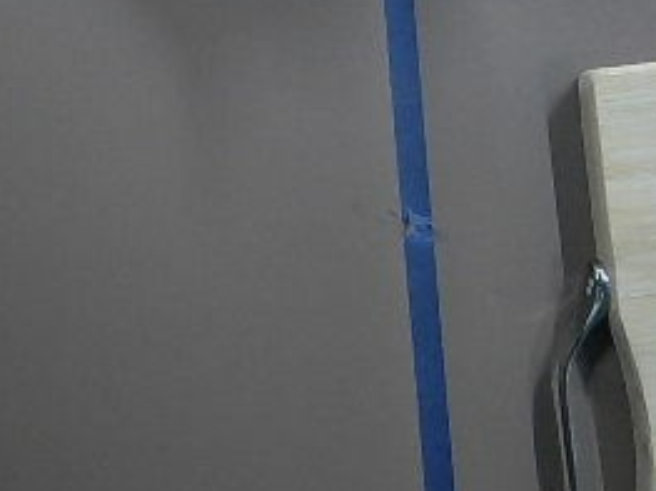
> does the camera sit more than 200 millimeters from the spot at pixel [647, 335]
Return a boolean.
True
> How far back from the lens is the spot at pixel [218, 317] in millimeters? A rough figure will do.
380 millimeters
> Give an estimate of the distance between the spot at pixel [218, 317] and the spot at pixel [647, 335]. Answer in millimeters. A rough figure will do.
135 millimeters
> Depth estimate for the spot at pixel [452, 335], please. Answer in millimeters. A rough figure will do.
382 millimeters
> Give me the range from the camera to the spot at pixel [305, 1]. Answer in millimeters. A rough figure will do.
372 millimeters
